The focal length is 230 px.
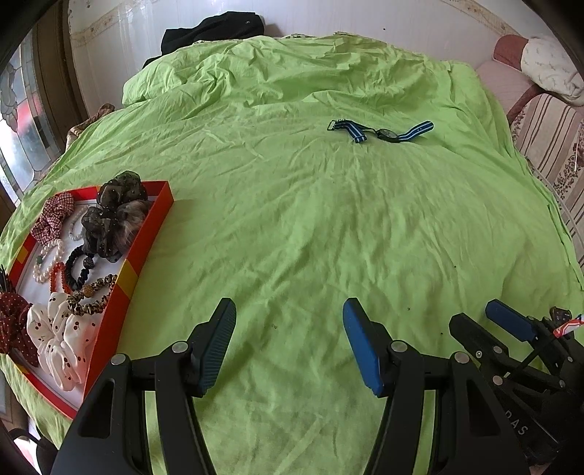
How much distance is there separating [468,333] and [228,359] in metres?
0.169

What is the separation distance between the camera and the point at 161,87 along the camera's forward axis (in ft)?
1.405

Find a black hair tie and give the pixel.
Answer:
(74, 272)

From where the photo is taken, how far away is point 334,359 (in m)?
0.143

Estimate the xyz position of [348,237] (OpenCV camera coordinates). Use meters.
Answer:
(0.057, -0.007, 0.214)

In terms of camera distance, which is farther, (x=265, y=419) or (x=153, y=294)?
(x=153, y=294)

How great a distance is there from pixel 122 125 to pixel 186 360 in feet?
1.862

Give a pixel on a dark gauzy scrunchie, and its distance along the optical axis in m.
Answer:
(112, 216), 0.174 m

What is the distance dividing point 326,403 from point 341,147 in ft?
1.071

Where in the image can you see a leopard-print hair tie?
(93, 296)

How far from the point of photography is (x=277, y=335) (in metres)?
0.156

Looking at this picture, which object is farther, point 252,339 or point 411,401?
point 252,339

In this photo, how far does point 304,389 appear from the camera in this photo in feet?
0.420

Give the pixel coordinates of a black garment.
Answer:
(213,31)

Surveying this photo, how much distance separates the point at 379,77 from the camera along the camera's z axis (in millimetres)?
376

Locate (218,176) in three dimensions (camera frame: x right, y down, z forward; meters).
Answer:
(-0.093, -0.087, 0.271)

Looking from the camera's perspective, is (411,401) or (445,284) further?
(445,284)

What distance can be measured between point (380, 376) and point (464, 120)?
0.536 metres

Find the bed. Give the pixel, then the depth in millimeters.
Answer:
[292, 226], 219 millimeters

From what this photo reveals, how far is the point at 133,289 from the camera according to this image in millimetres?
166

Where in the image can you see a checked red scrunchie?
(53, 216)

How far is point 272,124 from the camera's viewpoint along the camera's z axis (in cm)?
36.2

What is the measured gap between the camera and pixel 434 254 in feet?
0.671
